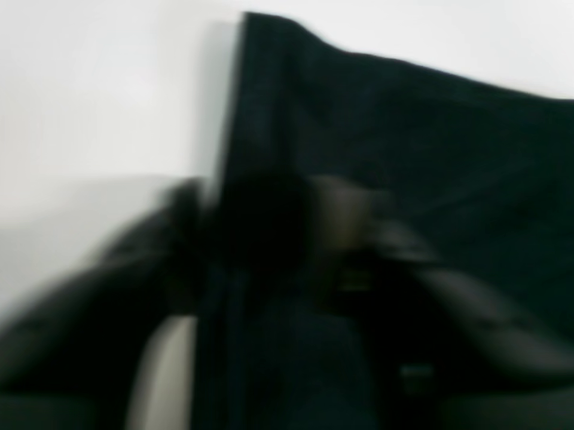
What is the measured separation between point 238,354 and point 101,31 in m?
0.14

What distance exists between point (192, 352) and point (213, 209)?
0.166 ft

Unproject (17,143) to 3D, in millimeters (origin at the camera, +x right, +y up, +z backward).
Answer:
(-106, 28, -120)

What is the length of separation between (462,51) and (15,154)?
0.640 ft

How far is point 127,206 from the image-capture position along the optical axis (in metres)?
0.12

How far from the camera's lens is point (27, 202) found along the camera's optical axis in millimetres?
116

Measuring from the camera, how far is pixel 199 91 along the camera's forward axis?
13.3 cm

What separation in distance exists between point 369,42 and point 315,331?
0.411ft

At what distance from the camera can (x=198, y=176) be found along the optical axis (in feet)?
0.40

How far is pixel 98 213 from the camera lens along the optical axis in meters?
0.12

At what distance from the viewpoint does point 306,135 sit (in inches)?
5.13

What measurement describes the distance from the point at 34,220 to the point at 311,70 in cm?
12.2

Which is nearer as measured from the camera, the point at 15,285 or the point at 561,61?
the point at 15,285

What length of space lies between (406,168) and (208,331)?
0.10 m

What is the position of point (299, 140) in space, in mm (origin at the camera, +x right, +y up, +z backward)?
(5, 29, -129)

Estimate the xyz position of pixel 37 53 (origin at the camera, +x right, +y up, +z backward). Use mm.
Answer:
(-103, 67, -127)

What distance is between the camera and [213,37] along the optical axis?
13.9 centimetres

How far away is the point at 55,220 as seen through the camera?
116 millimetres

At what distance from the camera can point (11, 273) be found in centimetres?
11.1
